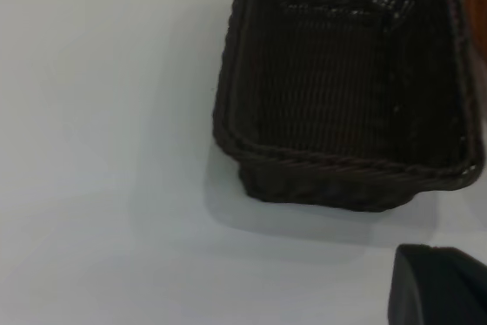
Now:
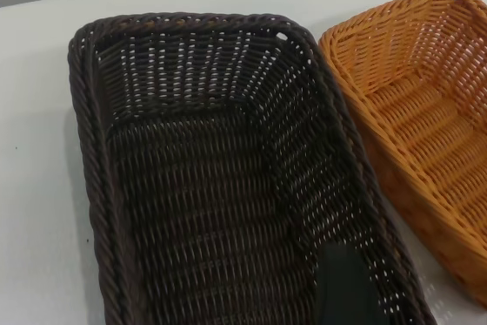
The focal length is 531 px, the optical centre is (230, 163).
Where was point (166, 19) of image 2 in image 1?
out of view
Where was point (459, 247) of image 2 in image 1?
out of view
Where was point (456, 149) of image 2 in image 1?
out of view
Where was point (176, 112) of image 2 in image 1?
[322, 8]
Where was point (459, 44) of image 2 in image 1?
out of view
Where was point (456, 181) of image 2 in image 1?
out of view
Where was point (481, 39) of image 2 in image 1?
out of view
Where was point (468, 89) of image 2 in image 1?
out of view
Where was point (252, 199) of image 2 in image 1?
[369, 76]
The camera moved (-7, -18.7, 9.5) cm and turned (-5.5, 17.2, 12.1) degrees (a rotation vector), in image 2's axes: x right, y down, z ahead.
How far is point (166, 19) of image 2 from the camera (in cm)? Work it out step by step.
Match in image 1: out of view, so can't triangulate
Estimated depth ≈ 42.5 cm
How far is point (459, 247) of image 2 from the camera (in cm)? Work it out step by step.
Match in image 1: out of view, so can't triangulate
Estimated depth ≈ 42.6 cm
